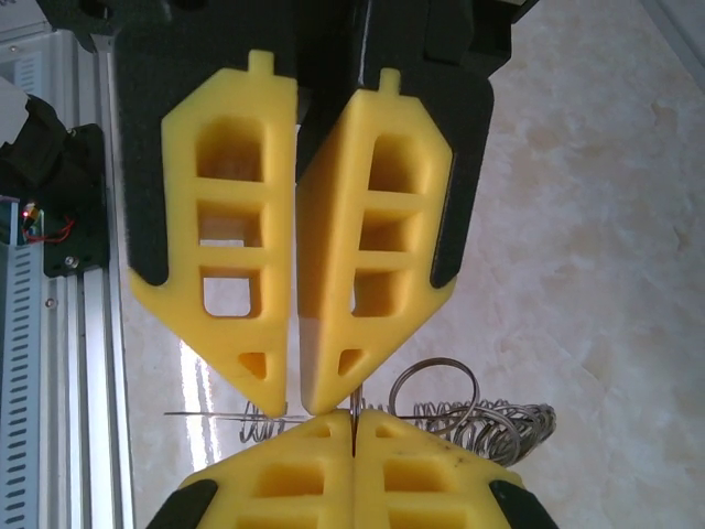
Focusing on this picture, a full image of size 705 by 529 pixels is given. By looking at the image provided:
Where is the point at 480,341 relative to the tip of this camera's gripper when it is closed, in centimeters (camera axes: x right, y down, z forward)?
(12.5, 3.5, 33.2)

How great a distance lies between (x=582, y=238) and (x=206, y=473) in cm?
47.3

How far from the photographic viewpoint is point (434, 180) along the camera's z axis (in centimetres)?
8.0

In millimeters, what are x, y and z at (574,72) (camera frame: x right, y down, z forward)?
(273, -242, 528)

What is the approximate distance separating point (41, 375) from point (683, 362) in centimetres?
63.8

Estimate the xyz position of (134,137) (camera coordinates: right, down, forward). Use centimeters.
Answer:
(-3.2, -2.0, 6.4)

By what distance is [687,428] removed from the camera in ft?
1.26

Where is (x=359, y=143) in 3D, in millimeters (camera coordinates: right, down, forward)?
(1, -21, 74)

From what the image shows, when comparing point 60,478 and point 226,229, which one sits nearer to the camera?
point 226,229

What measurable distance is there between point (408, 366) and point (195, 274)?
0.37 meters

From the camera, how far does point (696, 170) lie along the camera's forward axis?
0.47m

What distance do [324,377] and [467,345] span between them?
14.30 inches

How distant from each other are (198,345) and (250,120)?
39 millimetres

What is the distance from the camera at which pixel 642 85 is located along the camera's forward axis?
514 millimetres

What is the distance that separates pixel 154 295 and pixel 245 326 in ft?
0.05

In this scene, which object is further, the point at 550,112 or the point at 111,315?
the point at 550,112

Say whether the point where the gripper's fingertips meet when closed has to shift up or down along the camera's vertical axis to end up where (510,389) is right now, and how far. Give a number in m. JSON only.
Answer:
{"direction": "down", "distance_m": 0.078}

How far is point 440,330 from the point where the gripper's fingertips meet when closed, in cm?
35.0

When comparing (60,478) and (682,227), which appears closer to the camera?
(60,478)

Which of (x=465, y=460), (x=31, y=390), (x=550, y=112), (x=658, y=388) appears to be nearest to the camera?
(x=465, y=460)

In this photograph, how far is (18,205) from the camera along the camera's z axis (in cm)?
52.3

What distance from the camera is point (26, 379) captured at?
0.45 m

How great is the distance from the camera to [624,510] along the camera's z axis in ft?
1.20

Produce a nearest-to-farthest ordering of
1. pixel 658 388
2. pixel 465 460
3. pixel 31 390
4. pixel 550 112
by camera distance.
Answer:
pixel 465 460, pixel 658 388, pixel 31 390, pixel 550 112

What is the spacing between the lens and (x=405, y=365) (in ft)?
1.39

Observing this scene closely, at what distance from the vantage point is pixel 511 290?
17.34 inches

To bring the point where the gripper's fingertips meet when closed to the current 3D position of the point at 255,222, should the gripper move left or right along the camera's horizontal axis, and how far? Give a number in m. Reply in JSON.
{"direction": "left", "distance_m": 0.019}
